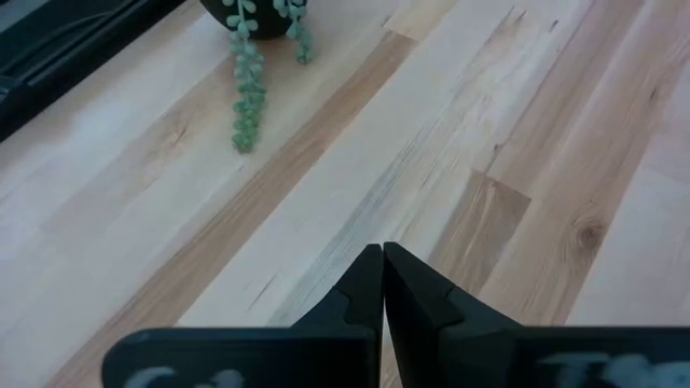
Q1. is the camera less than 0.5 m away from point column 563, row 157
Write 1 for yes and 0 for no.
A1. 1

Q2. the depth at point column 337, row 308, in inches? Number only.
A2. 2.6

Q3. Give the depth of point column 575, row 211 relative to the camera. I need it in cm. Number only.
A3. 21.1

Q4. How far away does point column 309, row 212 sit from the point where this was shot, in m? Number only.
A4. 0.228

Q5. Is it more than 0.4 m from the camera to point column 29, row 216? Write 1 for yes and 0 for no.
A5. 0

